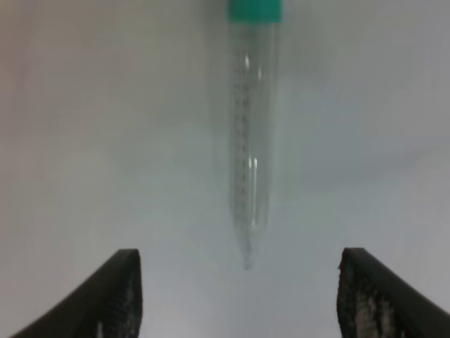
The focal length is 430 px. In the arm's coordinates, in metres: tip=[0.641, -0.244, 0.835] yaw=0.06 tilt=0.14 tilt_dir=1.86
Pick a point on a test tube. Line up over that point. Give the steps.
Test tube: pixel (250, 141)
Where the gripper would land: (231, 184)
Offset right in the image ≈ 0.008 m
Offset up in the image ≈ 0.022 m
Image right, in the arm's axes = (cos(yaw), sin(yaw)) = (cos(0.06), sin(0.06)) = (0.998, 0.060)
Image up, in the arm's axes = (-sin(yaw), cos(yaw)) = (-0.060, 0.998)
Move = offset right × image right + offset up × image up = 0.008 × (0.998, 0.060) + 0.022 × (-0.060, 0.998) = (0.007, 0.022) m
Target = tip + move = (0.641, -0.244) + (0.007, 0.022) = (0.648, -0.222) m
Distance to move = √(0.007² + 0.022²) = 0.023 m
Lined up before moving (within 0.02 m)? 0.023 ≥ 0.02, so no
